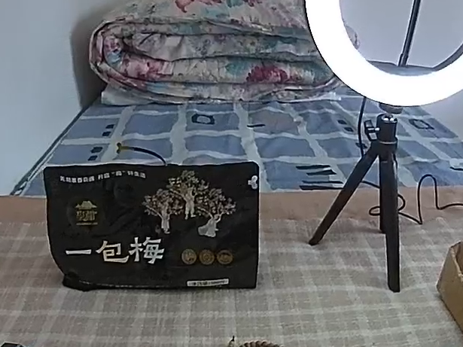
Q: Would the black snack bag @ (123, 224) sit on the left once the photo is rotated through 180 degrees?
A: no
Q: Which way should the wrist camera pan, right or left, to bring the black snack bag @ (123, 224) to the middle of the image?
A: left
